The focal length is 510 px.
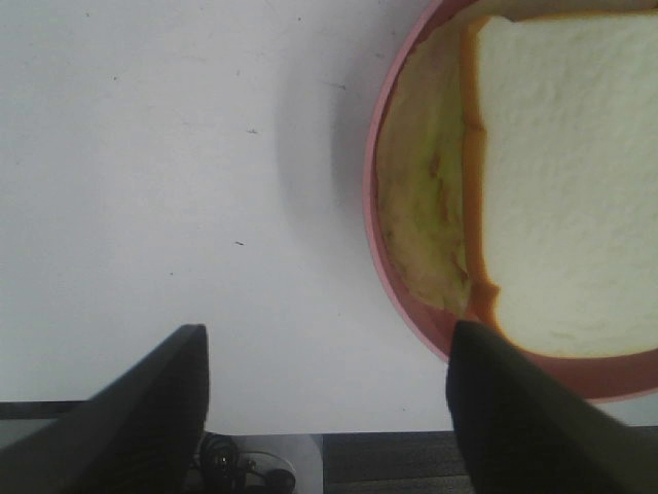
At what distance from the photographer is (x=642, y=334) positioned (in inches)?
8.25

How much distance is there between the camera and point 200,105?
230mm

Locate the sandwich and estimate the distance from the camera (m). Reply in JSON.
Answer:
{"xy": [565, 175], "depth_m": 0.190}

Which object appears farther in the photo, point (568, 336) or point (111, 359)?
point (111, 359)

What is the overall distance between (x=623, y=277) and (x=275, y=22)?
0.575ft

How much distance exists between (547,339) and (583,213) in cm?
5.3

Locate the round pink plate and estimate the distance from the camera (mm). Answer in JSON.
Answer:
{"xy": [372, 217], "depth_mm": 218}

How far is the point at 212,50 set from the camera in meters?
0.224

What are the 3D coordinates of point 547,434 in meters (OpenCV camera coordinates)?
(0.032, 0.030, 0.076)

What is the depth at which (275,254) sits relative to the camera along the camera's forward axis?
25.2 cm

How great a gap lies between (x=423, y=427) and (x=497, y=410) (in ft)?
0.674

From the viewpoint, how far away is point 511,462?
0.089m

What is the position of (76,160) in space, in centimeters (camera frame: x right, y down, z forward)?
(-11.5, -3.1, 23.6)

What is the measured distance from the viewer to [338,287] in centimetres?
25.8

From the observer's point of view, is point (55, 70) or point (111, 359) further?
point (111, 359)

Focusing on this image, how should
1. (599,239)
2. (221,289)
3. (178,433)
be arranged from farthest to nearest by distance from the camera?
1. (221,289)
2. (599,239)
3. (178,433)

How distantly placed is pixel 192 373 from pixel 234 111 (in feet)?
0.497

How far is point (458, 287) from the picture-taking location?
242 mm

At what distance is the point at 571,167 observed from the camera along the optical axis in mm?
189
